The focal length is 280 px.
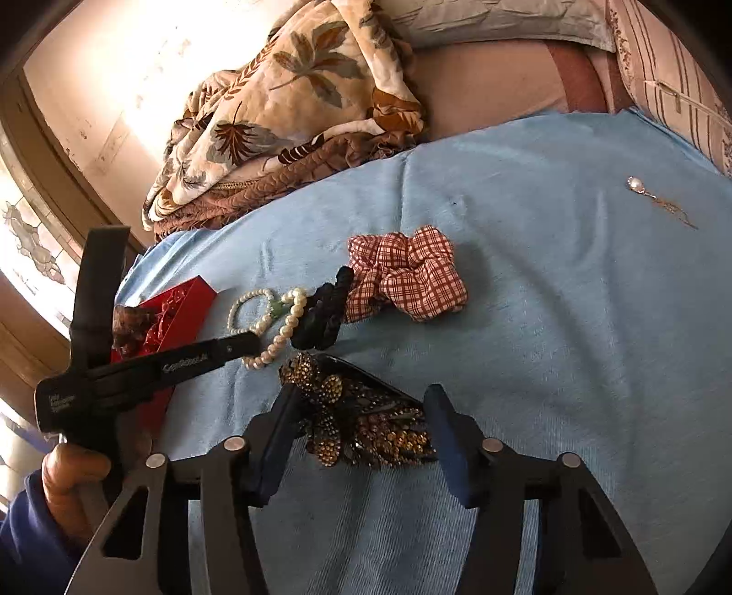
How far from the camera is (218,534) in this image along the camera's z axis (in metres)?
0.042

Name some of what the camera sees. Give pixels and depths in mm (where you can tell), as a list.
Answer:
- tray [182, 306]: 273 mm
- checked scrunchie [406, 274]: 165 mm
- small pendant earring [659, 201]
- gold rhinestone hair clip [361, 425]: 118 mm

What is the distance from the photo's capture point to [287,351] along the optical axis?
0.676 feet

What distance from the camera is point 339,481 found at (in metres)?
0.129

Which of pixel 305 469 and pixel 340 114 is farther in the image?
pixel 340 114

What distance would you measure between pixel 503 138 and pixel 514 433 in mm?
342

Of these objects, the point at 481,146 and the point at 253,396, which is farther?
the point at 481,146

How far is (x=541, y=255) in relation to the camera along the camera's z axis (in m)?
0.154

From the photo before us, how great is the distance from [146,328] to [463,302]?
0.429 metres

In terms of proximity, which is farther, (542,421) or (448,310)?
(448,310)

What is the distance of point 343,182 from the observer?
36.5 cm

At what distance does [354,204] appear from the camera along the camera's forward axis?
0.990 ft

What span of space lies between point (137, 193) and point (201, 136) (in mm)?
822

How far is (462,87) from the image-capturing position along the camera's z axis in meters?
0.298

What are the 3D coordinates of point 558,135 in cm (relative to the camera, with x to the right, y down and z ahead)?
(24.4, -22.4, 22.9)

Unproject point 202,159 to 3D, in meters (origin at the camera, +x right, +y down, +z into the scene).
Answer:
(-0.288, -0.284, 0.393)

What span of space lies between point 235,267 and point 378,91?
1.065 ft

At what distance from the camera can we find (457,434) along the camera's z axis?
79 mm
